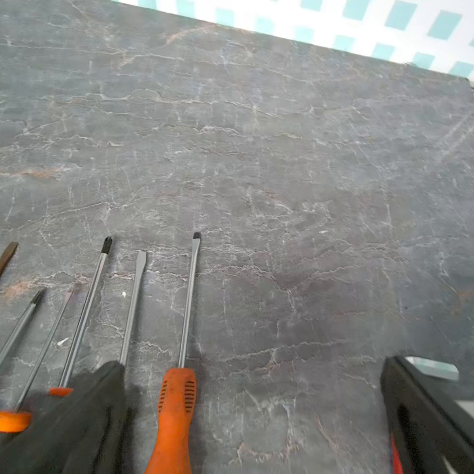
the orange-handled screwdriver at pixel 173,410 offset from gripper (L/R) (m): 0.05 to the left
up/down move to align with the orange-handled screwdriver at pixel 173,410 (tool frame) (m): 0.07 down
